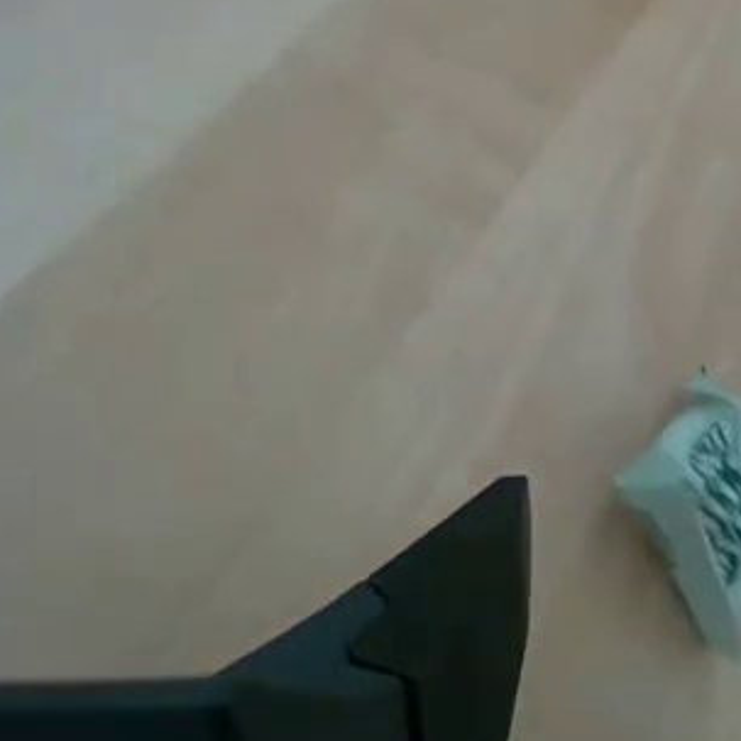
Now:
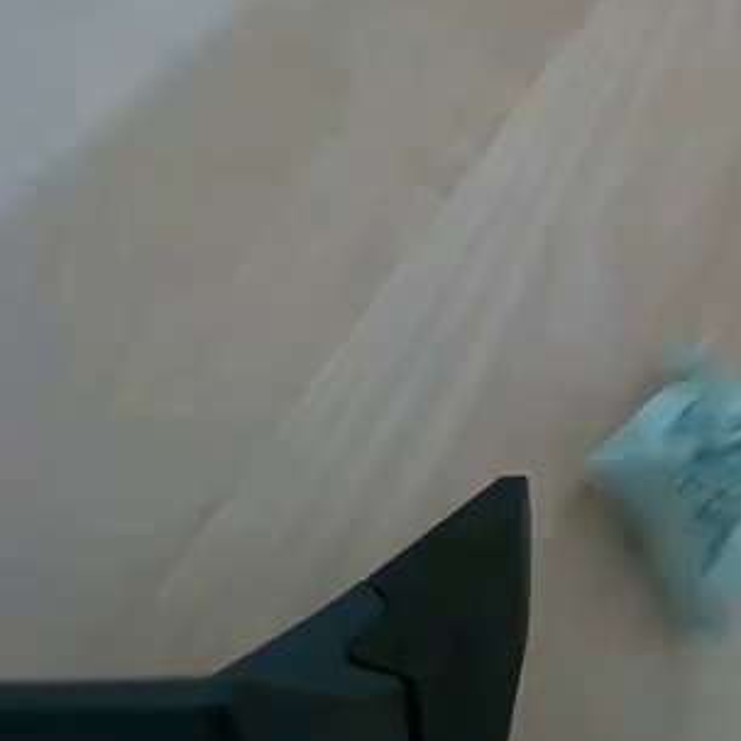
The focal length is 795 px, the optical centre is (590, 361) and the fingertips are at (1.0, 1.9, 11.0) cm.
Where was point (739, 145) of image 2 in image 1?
out of view
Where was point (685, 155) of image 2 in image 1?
[709, 185]
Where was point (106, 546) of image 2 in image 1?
[156, 556]
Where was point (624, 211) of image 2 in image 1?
[650, 240]
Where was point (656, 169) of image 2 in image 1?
[681, 200]
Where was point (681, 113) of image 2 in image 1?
[704, 145]
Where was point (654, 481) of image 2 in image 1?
[677, 501]
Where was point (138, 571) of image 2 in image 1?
[182, 578]
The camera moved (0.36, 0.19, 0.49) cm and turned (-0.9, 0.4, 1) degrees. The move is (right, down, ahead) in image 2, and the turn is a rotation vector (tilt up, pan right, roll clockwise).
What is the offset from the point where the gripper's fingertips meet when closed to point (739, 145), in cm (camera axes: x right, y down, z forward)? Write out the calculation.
Same point in image 1: out of view, so can't triangulate
Depth ~ 16.9 cm
Right of the camera = (x - centre x) * depth / focal length = (739 - 590) * 16.9 / 795 = 3.2 cm
Down from the camera = (y - centre y) * depth / focal length = (145 - 361) * 16.9 / 795 = -4.6 cm
From the fingertips = (right, down, depth) - fingertips = (3.2, -4.6, 16.9) - (1.0, 1.9, 11.0) = (2.2, -6.5, 5.9) cm
Is that point where the fingertips would close? no
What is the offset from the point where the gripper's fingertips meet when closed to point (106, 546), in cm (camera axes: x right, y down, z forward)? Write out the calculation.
Same point in image 1: (156, 556)
Lens distortion: small
Corrected for the turn = (156, 556) rotated by (0.9, -0.4, -1) degrees = (154, 551)
Parallax in x = 154 - 106 = 48 px
Pixels from centre = 154 - 590 = -436 px
Depth = (focal length * move right - pixels from centre * move ahead) / parallax = (795 * 0.36 - (-436) * 0.49) / 48 = (286.2 - (-213.64)) / 48 = 499.84 / 48 = 10.4 cm
Right of the camera = (x - centre x) * depth / focal length = (106 - 590) * 10.4 / 795 = -6.3 cm
Down from the camera = (y - centre y) * depth / focal length = (546 - 361) * 10.4 / 795 = 2.4 cm
From the fingertips = (right, down, depth) - fingertips = (-6.3, 2.4, 10.4) - (1.0, 1.9, 11.0) = (-7.3, 0.5, -0.6) cm
Is that point where the fingertips would close? no
